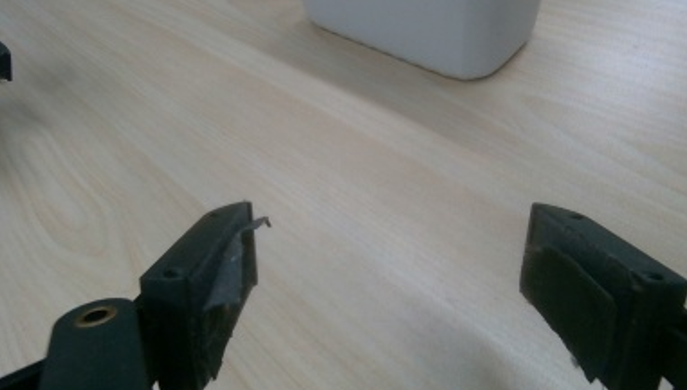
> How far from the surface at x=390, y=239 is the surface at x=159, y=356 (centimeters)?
11.1cm or so.
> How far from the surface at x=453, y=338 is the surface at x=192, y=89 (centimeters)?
21.4cm or so.
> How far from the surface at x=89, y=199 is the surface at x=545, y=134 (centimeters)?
23.6cm or so.
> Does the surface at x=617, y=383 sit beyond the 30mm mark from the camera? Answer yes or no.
yes
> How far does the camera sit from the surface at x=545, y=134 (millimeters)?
About 183mm.
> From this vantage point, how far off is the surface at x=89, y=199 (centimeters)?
The surface at x=89, y=199 sits about 21.3cm away.
